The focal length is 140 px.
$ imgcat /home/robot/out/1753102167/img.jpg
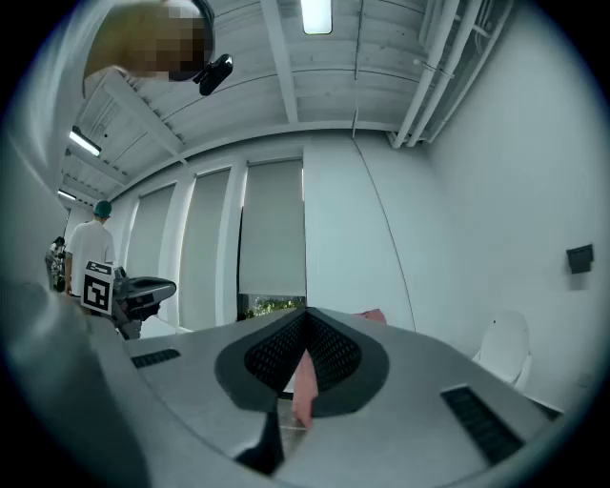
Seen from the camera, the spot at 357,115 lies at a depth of 4 ft.
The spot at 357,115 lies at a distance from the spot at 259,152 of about 4 ft.
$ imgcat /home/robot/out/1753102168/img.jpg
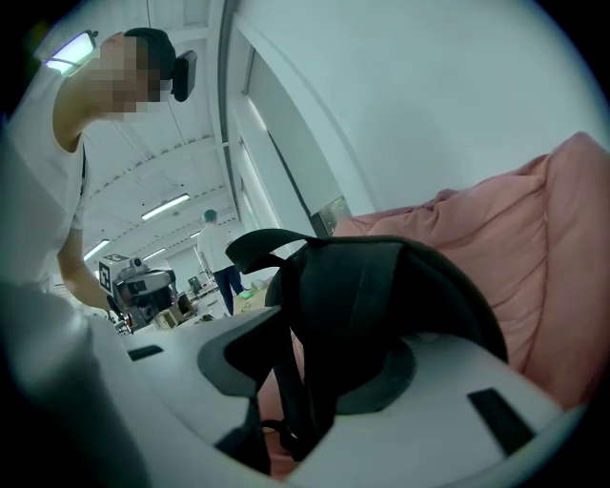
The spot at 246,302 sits 4 ft from the camera.
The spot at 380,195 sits 1 ft from the camera.
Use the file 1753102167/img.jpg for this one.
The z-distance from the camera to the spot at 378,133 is 5 ft.
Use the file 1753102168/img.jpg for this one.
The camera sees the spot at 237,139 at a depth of 6 ft.
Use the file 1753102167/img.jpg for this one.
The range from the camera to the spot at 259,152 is 5 ft.
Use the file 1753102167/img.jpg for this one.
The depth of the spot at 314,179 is 4 ft.
